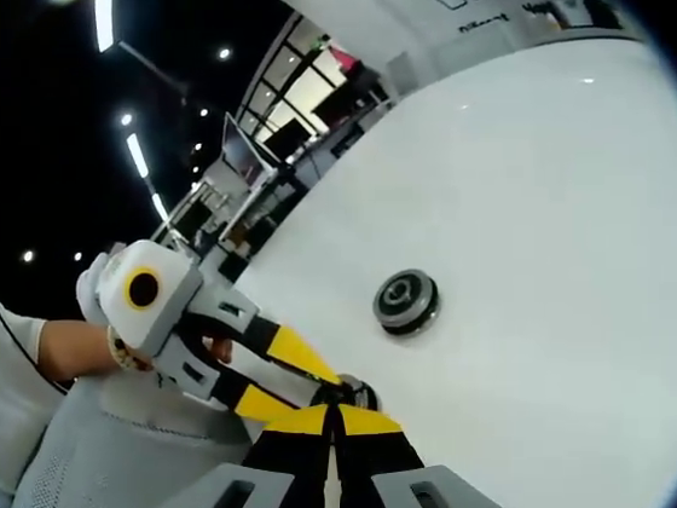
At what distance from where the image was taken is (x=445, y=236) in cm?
19.4

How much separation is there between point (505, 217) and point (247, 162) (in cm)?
80.4

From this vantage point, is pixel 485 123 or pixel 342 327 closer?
pixel 342 327

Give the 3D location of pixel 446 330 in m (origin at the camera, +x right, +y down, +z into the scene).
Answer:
(0.063, 0.044, 0.135)

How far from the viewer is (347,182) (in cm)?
51.3

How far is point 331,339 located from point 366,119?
2353mm

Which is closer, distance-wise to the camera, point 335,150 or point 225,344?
point 225,344

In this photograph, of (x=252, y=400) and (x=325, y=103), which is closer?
(x=252, y=400)

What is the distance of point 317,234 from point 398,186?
0.150m

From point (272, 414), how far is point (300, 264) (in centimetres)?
25.9

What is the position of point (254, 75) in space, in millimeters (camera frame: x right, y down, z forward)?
(-1231, -2731, 3029)

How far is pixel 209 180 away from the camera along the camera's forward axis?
4480mm

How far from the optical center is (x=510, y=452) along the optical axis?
0.206 feet

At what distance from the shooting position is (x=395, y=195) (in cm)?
31.1

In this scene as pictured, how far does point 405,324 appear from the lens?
14.2 cm

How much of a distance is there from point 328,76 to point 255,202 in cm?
297.2

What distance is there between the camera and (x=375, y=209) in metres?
0.322

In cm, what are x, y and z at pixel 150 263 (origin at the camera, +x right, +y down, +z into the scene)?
(-12.1, 0.3, 13.3)

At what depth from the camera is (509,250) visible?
139 millimetres

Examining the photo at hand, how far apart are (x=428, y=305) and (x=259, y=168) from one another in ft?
2.378

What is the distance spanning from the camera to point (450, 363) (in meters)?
0.118

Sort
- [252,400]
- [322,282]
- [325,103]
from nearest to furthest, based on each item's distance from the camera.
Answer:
[252,400] → [322,282] → [325,103]

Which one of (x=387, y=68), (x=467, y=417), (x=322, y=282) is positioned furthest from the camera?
(x=387, y=68)
